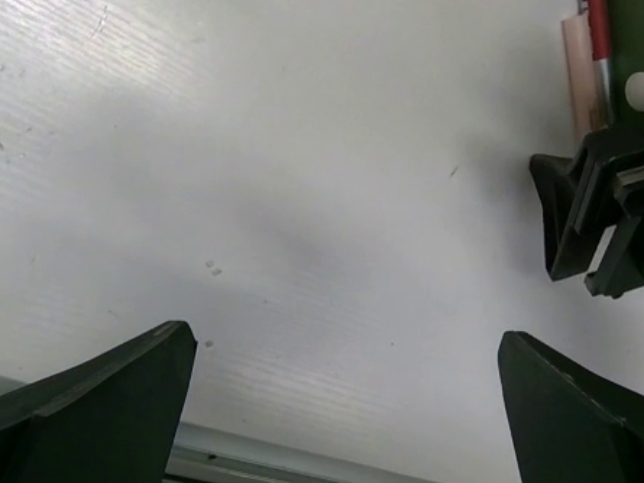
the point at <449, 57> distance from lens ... 301 mm
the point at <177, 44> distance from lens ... 259 mm
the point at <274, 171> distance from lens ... 285 mm
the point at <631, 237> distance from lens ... 225 mm
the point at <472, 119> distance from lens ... 314 mm
